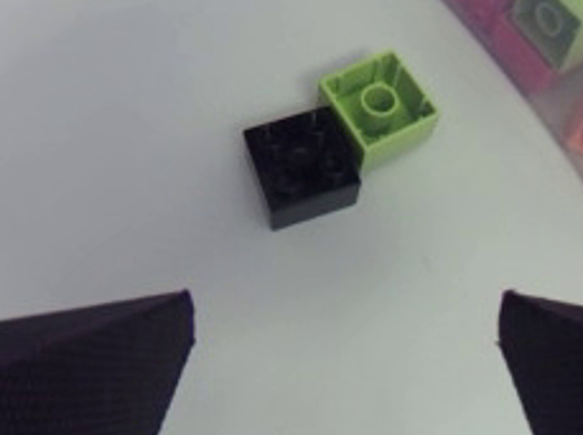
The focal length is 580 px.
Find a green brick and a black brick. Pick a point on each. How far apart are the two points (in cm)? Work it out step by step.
Green brick: pixel (378, 108), depth ≈ 21.0 cm
Black brick: pixel (304, 161), depth ≈ 19.1 cm
Gap in the image plane ≈ 3.2 cm
Depth gap = 21.0 - 19.1 = 1.9 cm
Straight-line distance = √(gap in the image plane² + depth gap²) = √(3.2² + 1.9²) = 3.7 cm
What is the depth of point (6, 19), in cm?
22.8
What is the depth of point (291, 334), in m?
0.184
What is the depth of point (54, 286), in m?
0.180
